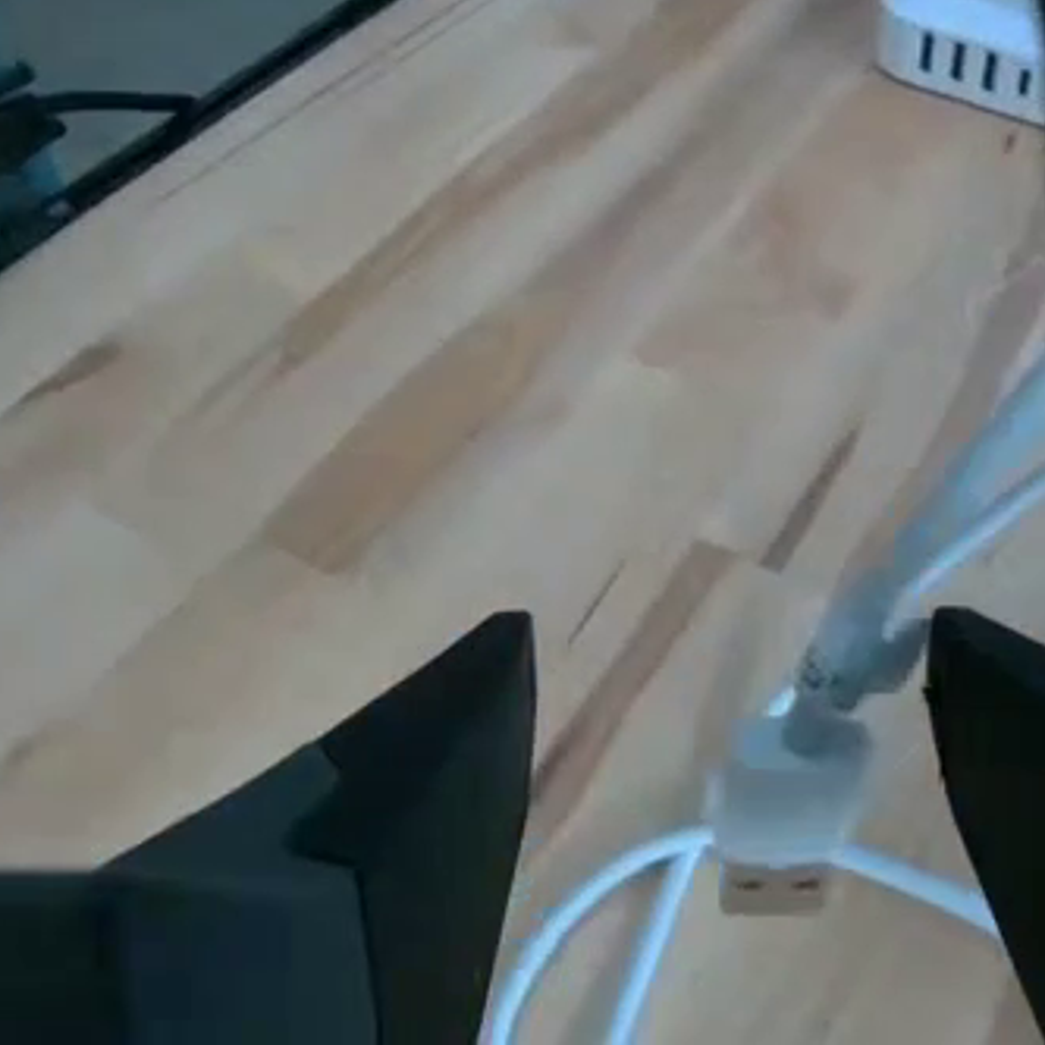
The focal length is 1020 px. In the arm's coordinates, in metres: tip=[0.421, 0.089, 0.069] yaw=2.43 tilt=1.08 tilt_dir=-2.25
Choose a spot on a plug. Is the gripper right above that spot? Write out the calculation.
Plug: pixel (786, 798)
Where the gripper would land: (735, 913)
Offset right in the image ≈ 0.004 m
Offset up in the image ≈ -0.014 m (as if seen from straight overhead; perspective puts the point's pixel above the landing spot)
Image right, in the arm's axes = (cos(yaw), sin(yaw)) = (cos(2.43), sin(2.43)) = (-0.757, 0.653)
Image up, in the arm's axes = (-sin(yaw), cos(yaw)) = (-0.653, -0.757)
Move = offset right · image right + offset up · image up = 0.004 · (-0.757, 0.653) + (-0.014) · (-0.653, -0.757) = (0.006, 0.013) m
Target = tip + move = (0.421, 0.089) + (0.006, 0.013) = (0.427, 0.102) m
Length of the move = √(0.006² + 0.013²) = 0.014 m
Lined up (within 0.02 m)? 0.014 < 0.02, so yes
